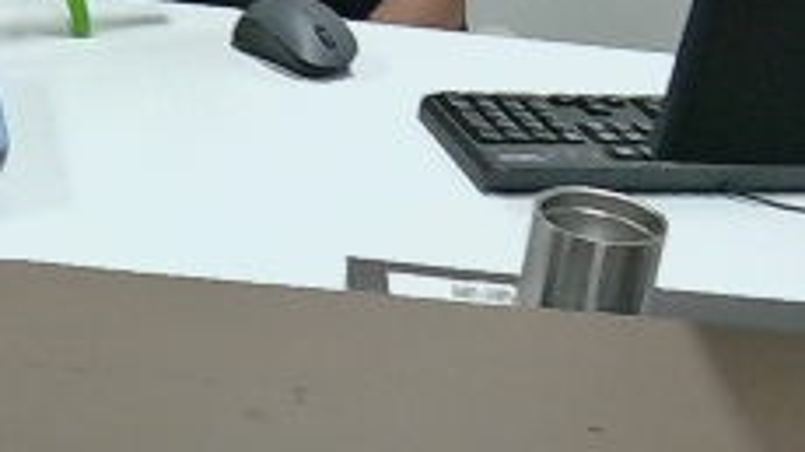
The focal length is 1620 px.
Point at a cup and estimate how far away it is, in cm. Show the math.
Location: (596, 243)
Edge pixels: (530, 241), (654, 264)
Span in the image = √((654 - 530)² + (264 - 241)²) = 126 px
Real span ≈ 5.1 cm
Distance = focal length · real span / span in the image = 1620 · 5.1 / 126 = 65.6 cm
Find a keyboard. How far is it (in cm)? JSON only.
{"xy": [519, 145], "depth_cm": 102.7}
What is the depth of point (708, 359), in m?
0.607
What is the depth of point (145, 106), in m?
1.056
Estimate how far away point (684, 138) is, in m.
0.684
